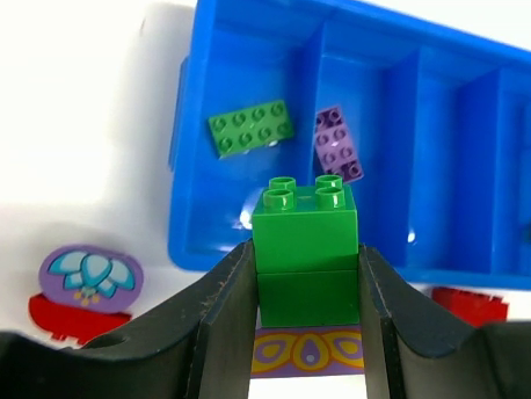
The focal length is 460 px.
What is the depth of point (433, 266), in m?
0.420
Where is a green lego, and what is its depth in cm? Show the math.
Position in the image: (240, 131)
Edge pixels: (213, 138), (288, 117)
Span in the image = sqrt((288 - 213)**2 + (138 - 117)**2) = 78 px
Physical span ~ 6.2 cm
Depth = focal length * physical span / span in the image = 460 * 6.2 / 78 = 36.6 cm
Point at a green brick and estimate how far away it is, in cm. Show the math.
Position in the image: (305, 225)
Edge pixels: (253, 227), (356, 221)
Span in the image = sqrt((356 - 253)**2 + (227 - 221)**2) = 103 px
Physical span ~ 3.1 cm
Depth = focal length * physical span / span in the image = 460 * 3.1 / 103 = 13.8 cm
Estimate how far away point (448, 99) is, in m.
0.440
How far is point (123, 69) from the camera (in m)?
0.342
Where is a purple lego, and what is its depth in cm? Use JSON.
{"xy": [333, 143], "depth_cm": 37.1}
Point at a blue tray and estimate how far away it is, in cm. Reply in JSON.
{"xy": [475, 129], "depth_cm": 41.6}
